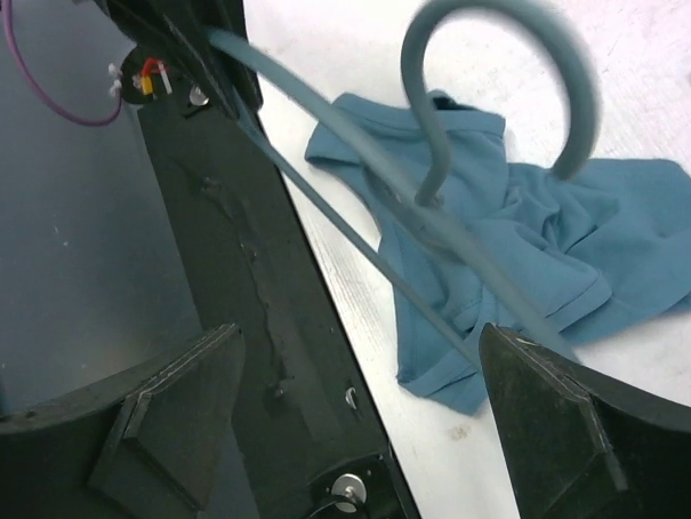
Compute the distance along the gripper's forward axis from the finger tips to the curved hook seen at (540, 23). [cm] About 1.6 cm.
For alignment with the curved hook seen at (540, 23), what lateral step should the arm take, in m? Right by 0.040 m.
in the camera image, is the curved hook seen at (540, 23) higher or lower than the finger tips Higher.
